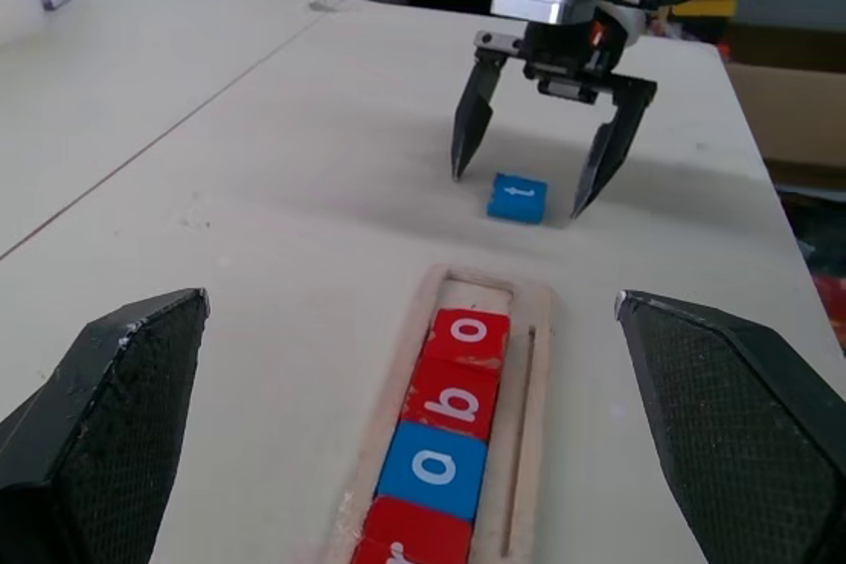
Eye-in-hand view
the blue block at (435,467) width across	3.2 centimeters
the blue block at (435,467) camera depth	19.8 centimeters
